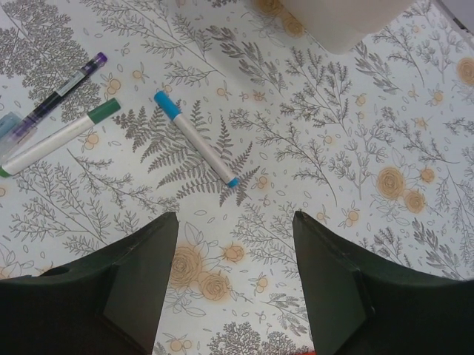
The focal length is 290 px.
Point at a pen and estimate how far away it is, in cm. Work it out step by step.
Position in the image: (206, 151)
Edges: (157, 92), (235, 185)
Size in the image = sqrt((235 - 157)**2 + (185 - 92)**2) = 121 px
True size ~ 12.3 cm
Depth = focal length * true size / size in the image = 290 * 12.3 / 121 = 29.5 cm
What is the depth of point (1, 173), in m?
0.262
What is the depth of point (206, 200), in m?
0.304
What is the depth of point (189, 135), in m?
0.297
